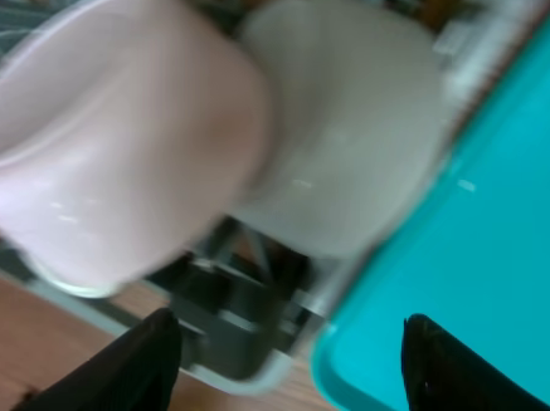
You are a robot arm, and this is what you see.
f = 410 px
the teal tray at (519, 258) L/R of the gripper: right
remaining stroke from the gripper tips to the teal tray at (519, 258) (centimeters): 15.3
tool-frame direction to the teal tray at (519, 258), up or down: down
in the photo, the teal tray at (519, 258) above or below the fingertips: above
